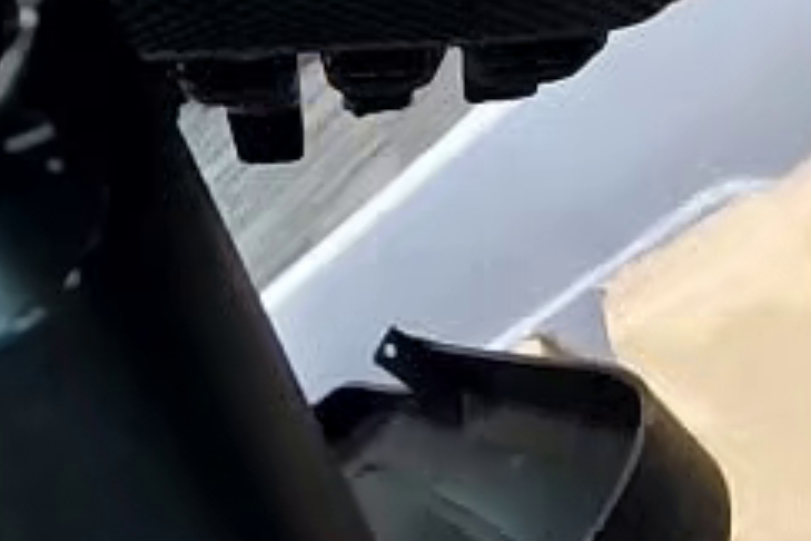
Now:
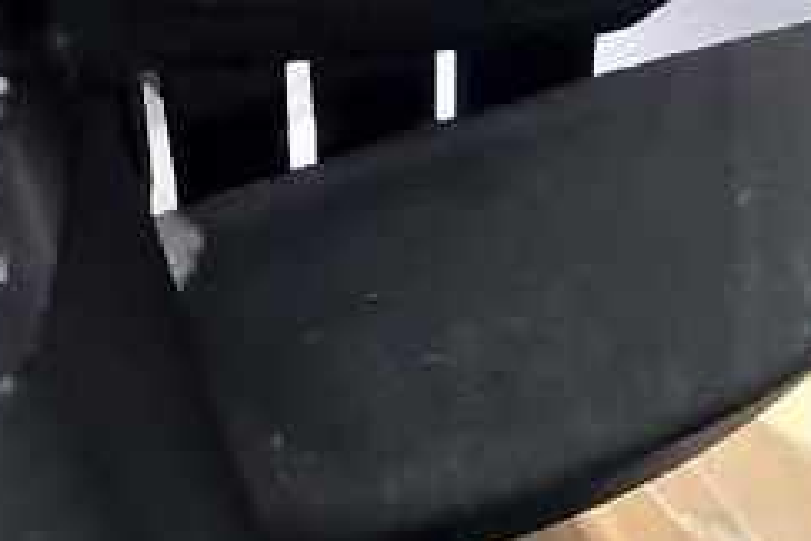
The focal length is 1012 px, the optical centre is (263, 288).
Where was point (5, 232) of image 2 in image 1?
moved
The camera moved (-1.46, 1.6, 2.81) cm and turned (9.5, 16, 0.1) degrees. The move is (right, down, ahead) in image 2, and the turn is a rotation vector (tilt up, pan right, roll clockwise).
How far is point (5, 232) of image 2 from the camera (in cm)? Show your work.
Same point in image 1: it moved, so can't triangulate
Depth by eye ≈ 5.6 cm
